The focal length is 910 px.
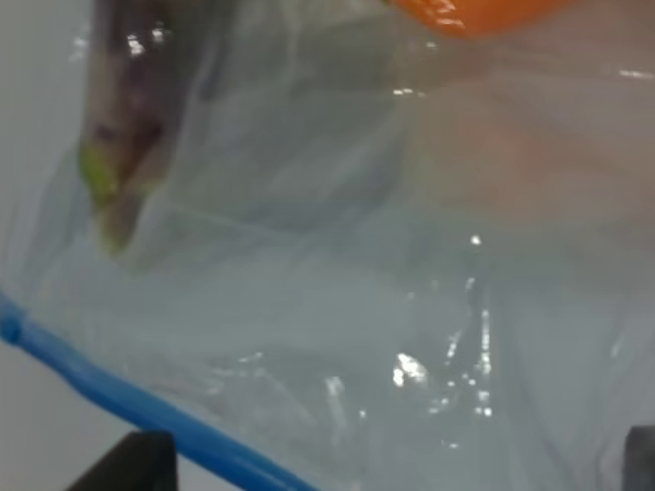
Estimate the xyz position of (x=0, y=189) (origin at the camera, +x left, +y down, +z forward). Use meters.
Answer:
(0.127, -0.022, 0.368)

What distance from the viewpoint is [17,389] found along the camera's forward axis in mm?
360

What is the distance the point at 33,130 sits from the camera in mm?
353

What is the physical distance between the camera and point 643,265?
0.624 ft

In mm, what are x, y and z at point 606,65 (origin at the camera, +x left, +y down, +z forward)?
(-59, -38, 193)

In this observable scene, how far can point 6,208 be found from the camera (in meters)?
0.364

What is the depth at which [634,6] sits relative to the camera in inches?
7.29

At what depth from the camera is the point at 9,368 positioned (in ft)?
1.194

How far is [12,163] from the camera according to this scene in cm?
36.3

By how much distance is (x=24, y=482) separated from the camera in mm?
355

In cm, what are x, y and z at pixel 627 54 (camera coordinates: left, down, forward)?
(-6.2, -3.9, 18.9)

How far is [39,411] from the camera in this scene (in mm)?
348
